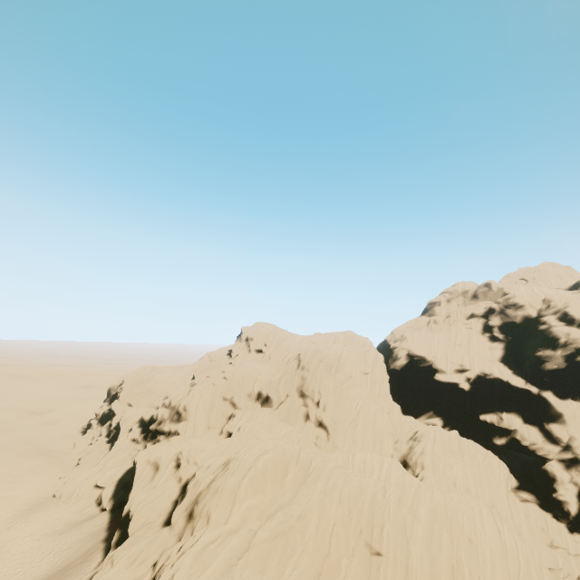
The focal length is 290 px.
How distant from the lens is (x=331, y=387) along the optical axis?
43.9 metres

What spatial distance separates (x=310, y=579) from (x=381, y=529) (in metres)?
8.45

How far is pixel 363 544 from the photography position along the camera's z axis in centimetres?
2483

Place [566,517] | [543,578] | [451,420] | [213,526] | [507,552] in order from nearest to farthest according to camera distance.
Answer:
[213,526] → [507,552] → [543,578] → [566,517] → [451,420]

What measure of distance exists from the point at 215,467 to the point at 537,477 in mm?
41920

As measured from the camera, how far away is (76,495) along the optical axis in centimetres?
3822

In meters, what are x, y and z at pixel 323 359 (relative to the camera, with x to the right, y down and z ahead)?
(5.41, 11.34, 47.44)

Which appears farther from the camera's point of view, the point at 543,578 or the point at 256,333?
the point at 256,333

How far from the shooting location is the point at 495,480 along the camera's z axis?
1485 inches

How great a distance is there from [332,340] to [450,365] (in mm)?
21396

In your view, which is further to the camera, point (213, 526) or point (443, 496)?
point (443, 496)

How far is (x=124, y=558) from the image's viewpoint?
20.8 meters

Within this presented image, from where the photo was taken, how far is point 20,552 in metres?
28.7

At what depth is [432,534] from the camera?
85.5 feet

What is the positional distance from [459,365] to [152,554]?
49138 millimetres

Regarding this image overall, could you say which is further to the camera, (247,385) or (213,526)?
(247,385)

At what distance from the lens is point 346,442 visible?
36625mm

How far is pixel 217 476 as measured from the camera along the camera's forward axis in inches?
984

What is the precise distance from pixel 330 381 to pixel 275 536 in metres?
25.1

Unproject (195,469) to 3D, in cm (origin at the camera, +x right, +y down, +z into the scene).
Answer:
(-964, 1832, 2953)

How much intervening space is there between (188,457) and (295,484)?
41.0ft

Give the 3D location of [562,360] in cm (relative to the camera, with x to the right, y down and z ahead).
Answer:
(3877, 1000, 4128)

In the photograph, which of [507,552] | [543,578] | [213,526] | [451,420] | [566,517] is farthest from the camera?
[451,420]
